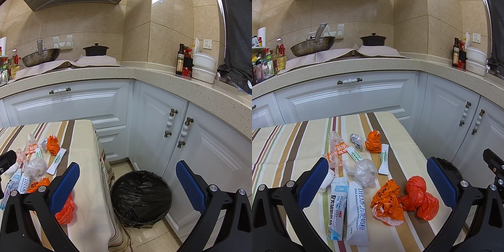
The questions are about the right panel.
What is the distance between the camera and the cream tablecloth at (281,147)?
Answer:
I'd say 31.0 cm.
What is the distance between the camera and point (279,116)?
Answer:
I'd say 46.6 cm.
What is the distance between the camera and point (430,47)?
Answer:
I'd say 62.8 cm.
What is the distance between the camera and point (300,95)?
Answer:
I'd say 47.2 cm.
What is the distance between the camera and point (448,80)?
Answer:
I'd say 47.3 cm.
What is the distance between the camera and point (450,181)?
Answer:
I'd say 6.8 cm.
